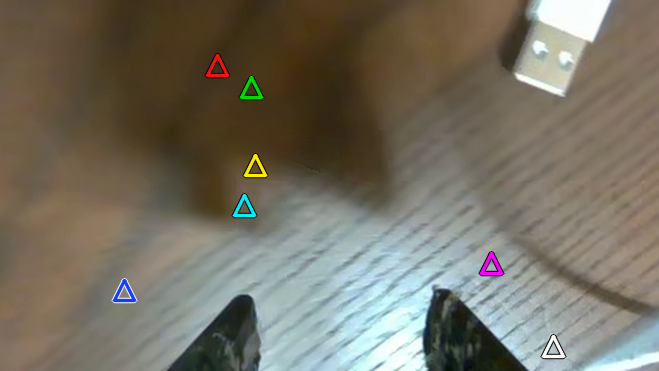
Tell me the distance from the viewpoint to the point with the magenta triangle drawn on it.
12.2 centimeters
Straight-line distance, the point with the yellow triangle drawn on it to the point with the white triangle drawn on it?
8.6 centimeters
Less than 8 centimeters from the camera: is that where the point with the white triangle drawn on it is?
no
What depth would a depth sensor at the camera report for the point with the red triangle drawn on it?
10.5 centimeters
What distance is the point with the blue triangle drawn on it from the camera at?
11.9 centimeters
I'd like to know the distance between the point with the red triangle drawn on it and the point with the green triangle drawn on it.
0.8 centimeters
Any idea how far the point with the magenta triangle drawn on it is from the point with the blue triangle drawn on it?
8.5 centimeters
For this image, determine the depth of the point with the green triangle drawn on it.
10.7 centimeters
